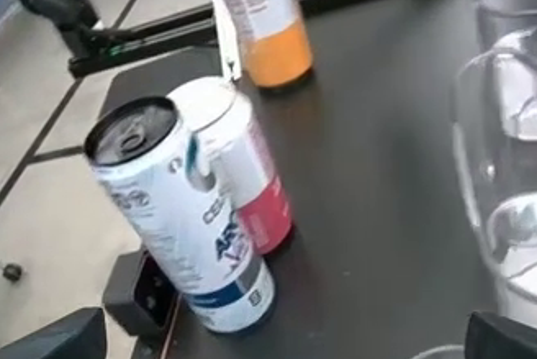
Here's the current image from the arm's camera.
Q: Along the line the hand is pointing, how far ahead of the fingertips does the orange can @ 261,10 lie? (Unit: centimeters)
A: 42.6
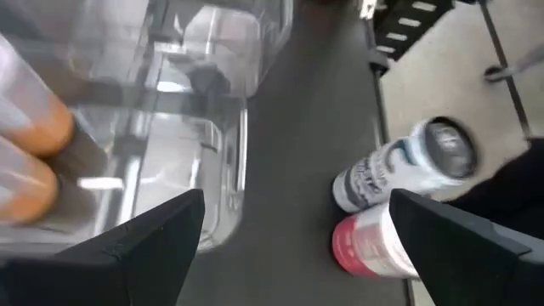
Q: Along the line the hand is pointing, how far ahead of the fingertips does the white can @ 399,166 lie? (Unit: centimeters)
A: 11.5
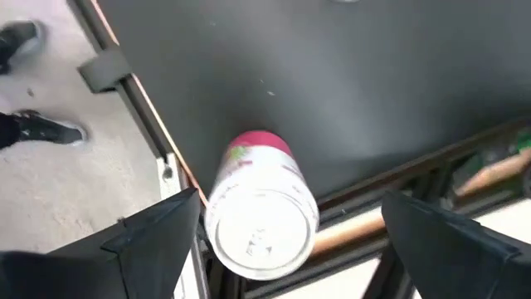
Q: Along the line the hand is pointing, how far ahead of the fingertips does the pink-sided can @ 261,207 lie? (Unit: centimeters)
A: 2.3
